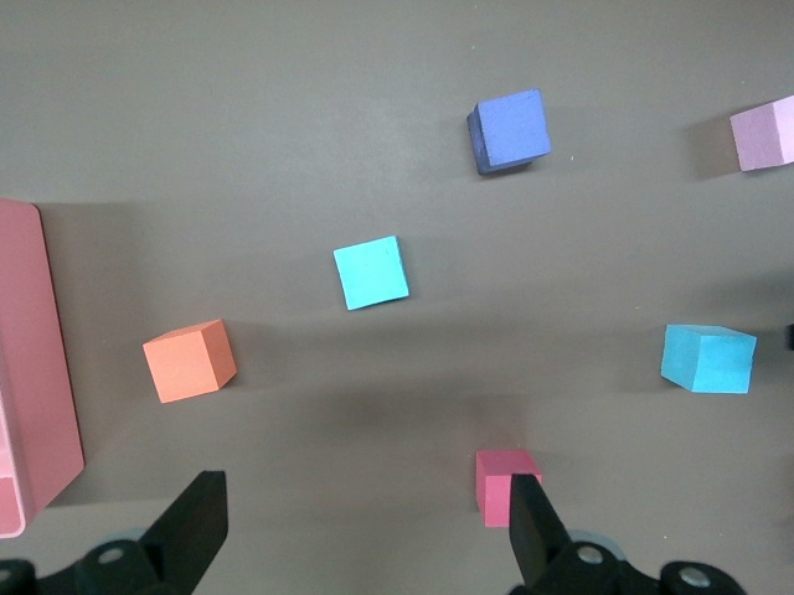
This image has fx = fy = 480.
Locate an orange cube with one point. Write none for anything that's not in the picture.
(190, 360)

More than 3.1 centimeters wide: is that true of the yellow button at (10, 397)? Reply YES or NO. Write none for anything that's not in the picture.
none

